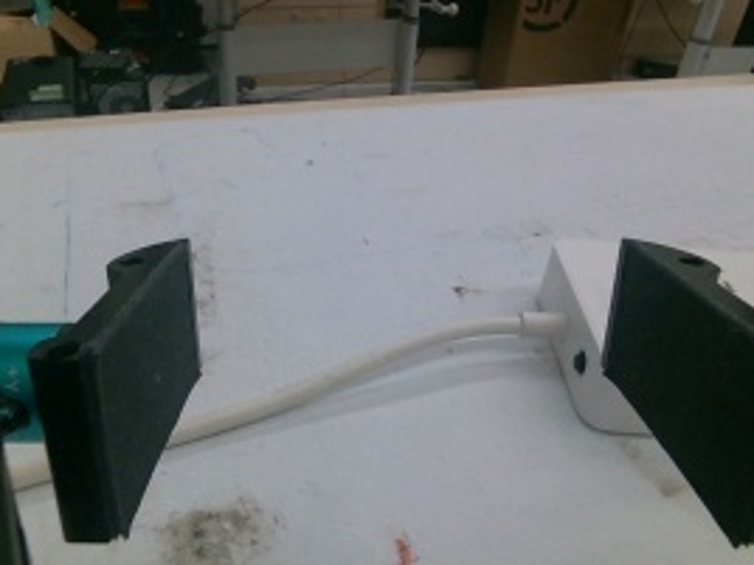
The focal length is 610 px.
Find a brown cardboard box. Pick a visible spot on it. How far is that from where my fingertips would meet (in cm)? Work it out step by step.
Where the fingertips would meet: at (404, 283), depth ≈ 11.2 cm
Brown cardboard box: at (558, 18), depth ≈ 256.5 cm
Ahead = object depth − fingertip depth = 256.5 − 11.2 = 245.3 cm
Right of the fingertips ≈ 87.0 cm
Down from the fingertips ≈ -107.7 cm
Straight-line distance = √(ahead² + right² + down²) = √(245.3² + 87.0² + (-107.7)²) = 281.7 cm
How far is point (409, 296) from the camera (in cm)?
27.9
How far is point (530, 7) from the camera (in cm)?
249.9
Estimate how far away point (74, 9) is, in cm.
247.7
